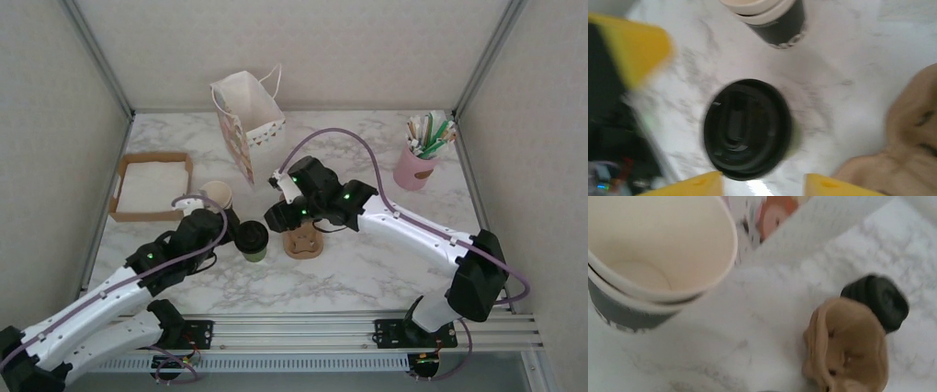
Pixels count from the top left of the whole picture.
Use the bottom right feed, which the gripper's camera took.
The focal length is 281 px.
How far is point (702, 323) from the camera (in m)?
0.282
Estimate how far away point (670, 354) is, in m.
0.258
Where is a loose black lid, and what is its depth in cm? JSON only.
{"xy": [876, 301], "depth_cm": 35.9}
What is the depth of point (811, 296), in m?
0.373
